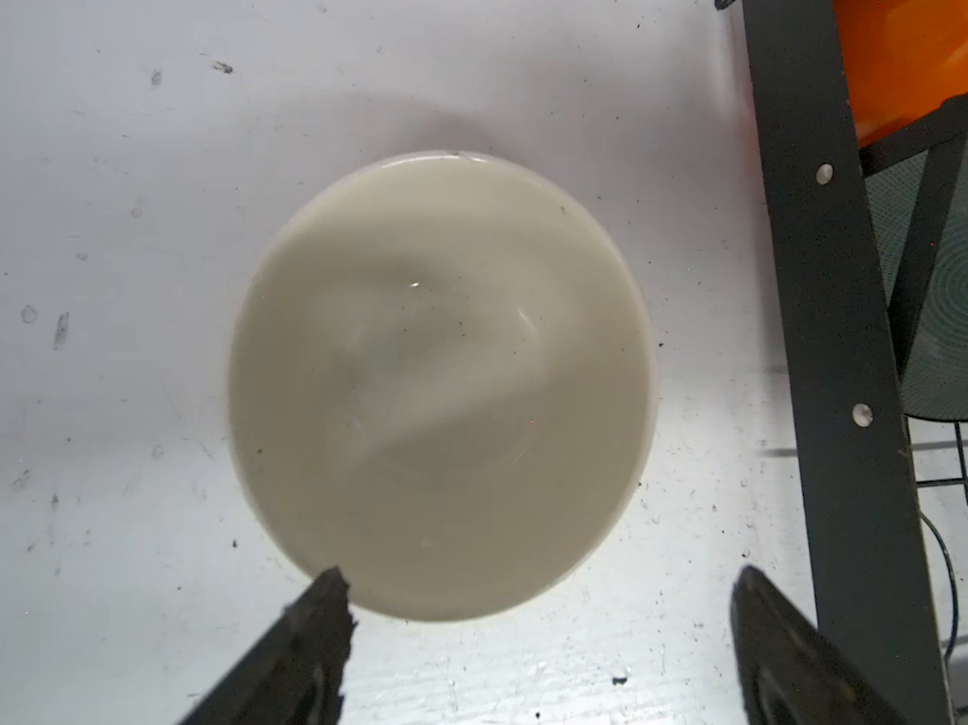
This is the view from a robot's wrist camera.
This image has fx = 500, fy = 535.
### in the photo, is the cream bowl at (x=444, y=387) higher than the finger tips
yes

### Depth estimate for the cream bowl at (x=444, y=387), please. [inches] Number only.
7.6

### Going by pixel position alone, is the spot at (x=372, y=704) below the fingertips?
yes

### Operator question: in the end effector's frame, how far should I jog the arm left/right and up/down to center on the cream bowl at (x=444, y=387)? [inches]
1.3 to the left, 1.0 down

